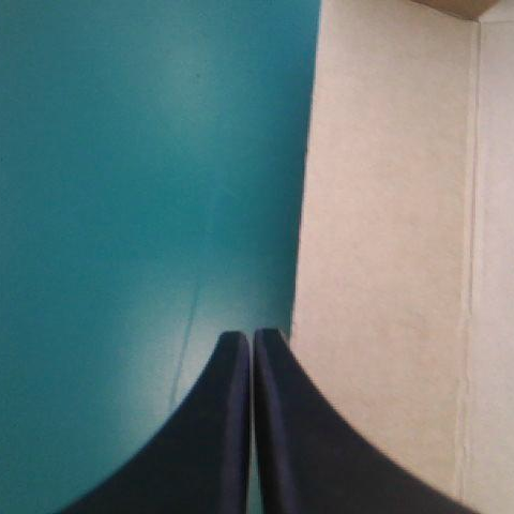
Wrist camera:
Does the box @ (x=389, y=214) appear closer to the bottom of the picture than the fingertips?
Nope.

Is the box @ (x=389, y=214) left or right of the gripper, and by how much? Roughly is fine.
It comes to 7 centimetres right.

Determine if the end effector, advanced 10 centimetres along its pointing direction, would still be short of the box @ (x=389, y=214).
Yep

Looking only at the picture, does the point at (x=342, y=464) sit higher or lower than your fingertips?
The point at (x=342, y=464) is lower in the picture.

